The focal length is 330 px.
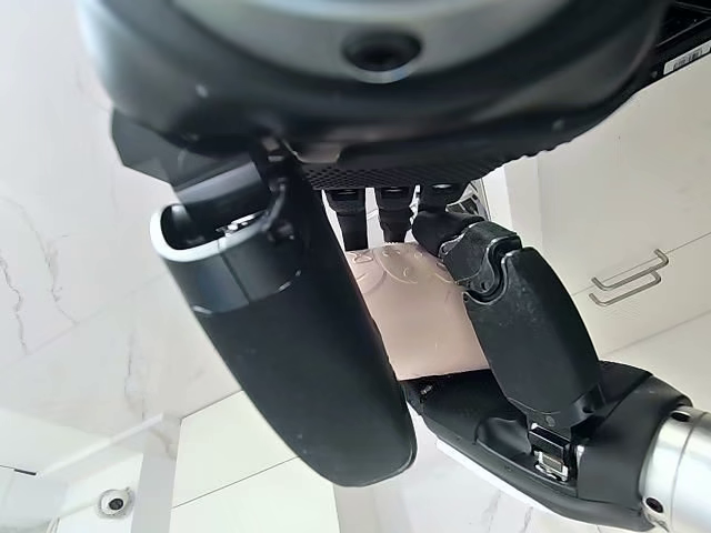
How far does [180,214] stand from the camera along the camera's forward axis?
0.06 m

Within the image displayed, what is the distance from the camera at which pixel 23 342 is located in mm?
904

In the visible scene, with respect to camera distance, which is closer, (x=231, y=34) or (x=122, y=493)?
(x=231, y=34)

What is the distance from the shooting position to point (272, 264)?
0.195 ft

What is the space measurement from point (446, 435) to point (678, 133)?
21.39 inches

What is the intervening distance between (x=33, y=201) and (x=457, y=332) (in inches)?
34.30

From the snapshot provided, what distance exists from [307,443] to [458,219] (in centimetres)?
12.1

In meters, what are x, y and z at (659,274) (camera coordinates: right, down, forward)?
(0.631, -0.010, 0.678)

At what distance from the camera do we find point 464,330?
16.7cm

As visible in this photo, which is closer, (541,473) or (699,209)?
(541,473)

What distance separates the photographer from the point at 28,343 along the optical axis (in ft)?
2.99

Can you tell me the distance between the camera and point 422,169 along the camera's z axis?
0.242 ft

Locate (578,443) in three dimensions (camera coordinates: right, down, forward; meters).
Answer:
(0.096, 0.069, 0.140)

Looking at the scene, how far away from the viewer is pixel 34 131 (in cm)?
58.5

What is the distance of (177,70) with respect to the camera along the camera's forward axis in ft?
0.14

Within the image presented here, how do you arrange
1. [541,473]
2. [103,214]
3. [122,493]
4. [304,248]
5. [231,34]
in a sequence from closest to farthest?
1. [231,34]
2. [304,248]
3. [541,473]
4. [103,214]
5. [122,493]

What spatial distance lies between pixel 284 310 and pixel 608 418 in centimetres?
15.0

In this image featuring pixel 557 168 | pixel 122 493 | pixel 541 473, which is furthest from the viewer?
pixel 122 493

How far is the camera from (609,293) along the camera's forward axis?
68.6 centimetres

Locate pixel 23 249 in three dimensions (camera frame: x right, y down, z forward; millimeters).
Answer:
(-722, -67, 729)

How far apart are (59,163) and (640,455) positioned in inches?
34.67

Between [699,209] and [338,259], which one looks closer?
[338,259]

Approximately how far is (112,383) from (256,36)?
1.37 m
